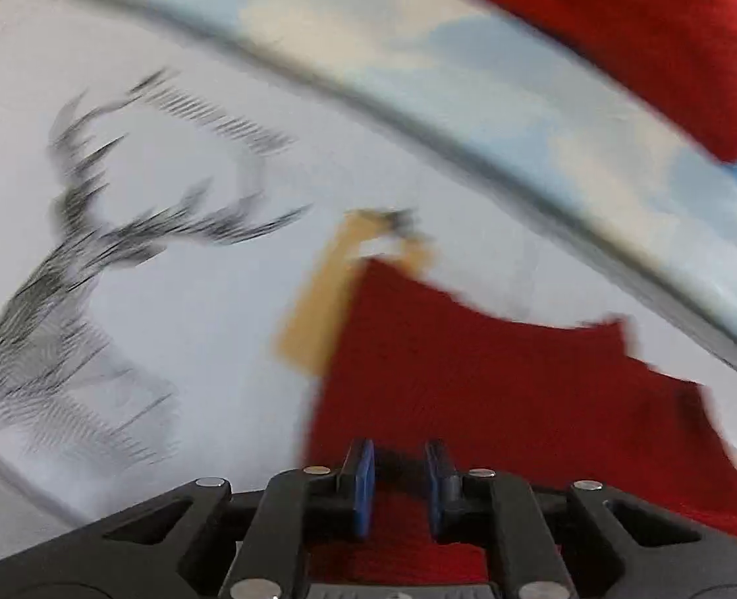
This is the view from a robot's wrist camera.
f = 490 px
Operator: How far does the pale blue cloud-pattern cloth strip at (483, 62) lie from the point of view of this shot, in meters?
Robot: Roughly 0.427 meters from the viewpoint.
Operator: Depth reading at pixel (513, 290), in meters?
Robot: 0.321 meters from the camera.
Operator: Which has the lower depth value, pixel (287, 596) or the dark red knitted garment at (503, 392)?
Robot: Looks like pixel (287, 596).
Operator: Tell me the distance between the camera and pixel (347, 522). Answer in meters.
Robot: About 0.093 meters from the camera.
